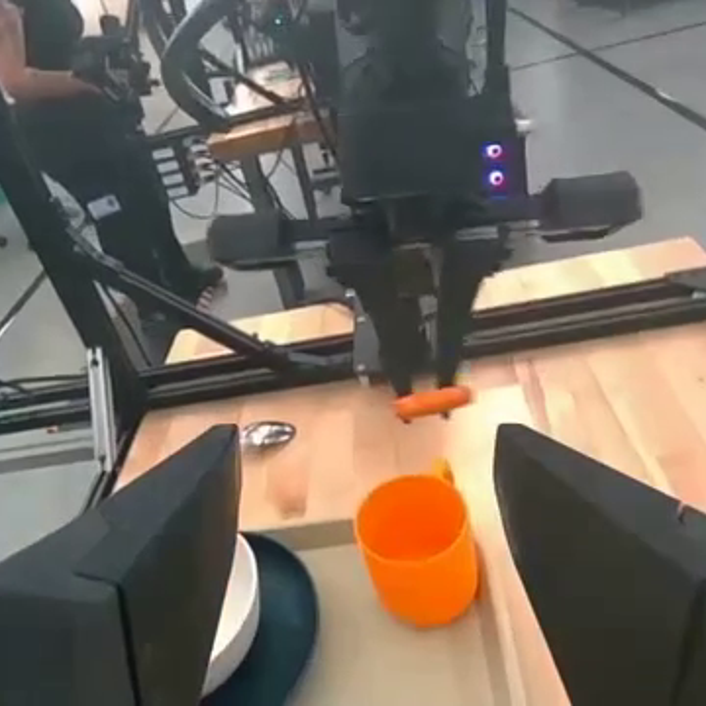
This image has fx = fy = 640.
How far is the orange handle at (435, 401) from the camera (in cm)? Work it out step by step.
Physical size ~ 3.6 cm
Opposite edges: (397, 410), (472, 394)
Size in the image = sqrt((472 - 397)**2 + (410 - 394)**2) = 77 px
Distance from the camera = focal length * physical size / size in the image = 640 * 3.6 / 77 = 29.9 cm
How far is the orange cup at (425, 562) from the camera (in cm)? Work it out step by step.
Physical size ~ 11.4 cm
Opposite edges: (395, 479), (447, 623)
Size in the image = sqrt((447 - 395)**2 + (623 - 479)**2) = 153 px
Distance from the camera = focal length * physical size / size in the image = 640 * 11.4 / 153 = 47.7 cm
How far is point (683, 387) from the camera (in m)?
0.640
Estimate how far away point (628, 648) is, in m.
0.072
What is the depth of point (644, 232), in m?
2.593
